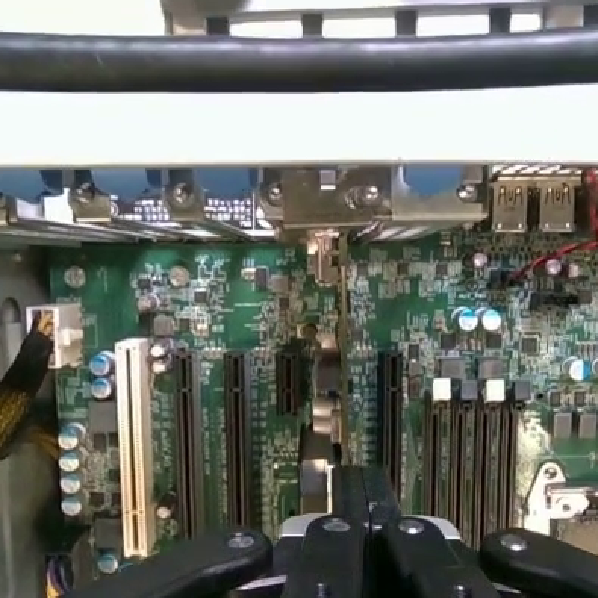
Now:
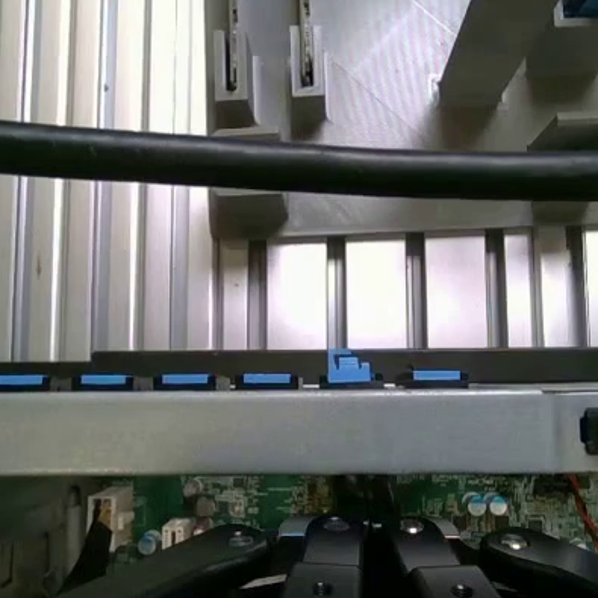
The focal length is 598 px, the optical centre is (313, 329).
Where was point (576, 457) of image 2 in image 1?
out of view
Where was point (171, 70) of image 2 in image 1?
out of view
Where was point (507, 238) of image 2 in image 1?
[515, 18]
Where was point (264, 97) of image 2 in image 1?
out of view
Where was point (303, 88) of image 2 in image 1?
out of view
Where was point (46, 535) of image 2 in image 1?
out of view
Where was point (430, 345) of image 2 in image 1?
hidden
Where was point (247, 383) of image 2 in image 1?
moved
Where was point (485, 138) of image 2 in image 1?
out of view
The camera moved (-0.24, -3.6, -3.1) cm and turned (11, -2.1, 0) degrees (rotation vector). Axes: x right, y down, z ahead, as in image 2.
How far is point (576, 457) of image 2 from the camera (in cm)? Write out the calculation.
Match in image 1: out of view, so can't triangulate
Depth: about 11.9 cm
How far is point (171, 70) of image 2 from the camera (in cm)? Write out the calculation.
Match in image 1: out of view, so can't triangulate
Depth: about 30.5 cm
